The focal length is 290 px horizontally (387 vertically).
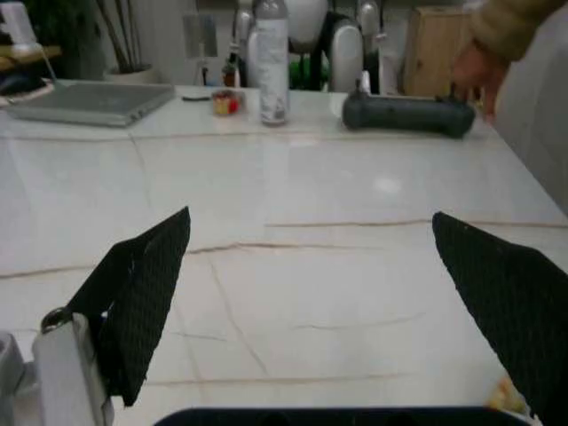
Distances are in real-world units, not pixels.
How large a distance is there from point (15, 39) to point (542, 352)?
1.944 m

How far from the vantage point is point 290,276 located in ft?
0.848

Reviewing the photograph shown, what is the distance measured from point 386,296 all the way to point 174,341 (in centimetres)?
17.1

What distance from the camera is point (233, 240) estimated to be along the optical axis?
293 mm

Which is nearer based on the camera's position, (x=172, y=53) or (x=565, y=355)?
(x=565, y=355)

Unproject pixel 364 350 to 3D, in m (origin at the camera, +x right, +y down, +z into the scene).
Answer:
(0.060, 0.075, 0.206)

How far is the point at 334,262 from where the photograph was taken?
0.268 metres

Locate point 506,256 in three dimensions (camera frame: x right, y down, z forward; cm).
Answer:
(6.6, 1.0, 8.4)

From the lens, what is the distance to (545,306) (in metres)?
0.071

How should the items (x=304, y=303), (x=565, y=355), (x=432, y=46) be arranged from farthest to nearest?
(x=432, y=46), (x=304, y=303), (x=565, y=355)

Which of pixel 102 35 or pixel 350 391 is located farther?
pixel 102 35

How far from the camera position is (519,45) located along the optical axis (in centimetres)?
44.6

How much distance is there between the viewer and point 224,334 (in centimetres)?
22.0

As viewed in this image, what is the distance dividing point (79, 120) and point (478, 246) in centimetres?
63.9

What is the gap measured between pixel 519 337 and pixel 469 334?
0.160 metres

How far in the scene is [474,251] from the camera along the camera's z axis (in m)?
0.093

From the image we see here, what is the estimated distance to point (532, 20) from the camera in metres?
0.427

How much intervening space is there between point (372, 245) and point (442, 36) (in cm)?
170.6

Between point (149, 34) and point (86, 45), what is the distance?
0.574m

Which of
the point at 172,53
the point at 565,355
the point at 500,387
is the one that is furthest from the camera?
the point at 172,53

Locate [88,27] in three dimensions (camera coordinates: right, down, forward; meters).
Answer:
(-1.641, -1.177, 2.417)

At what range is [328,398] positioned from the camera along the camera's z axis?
183mm

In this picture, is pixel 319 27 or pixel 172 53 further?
pixel 172 53
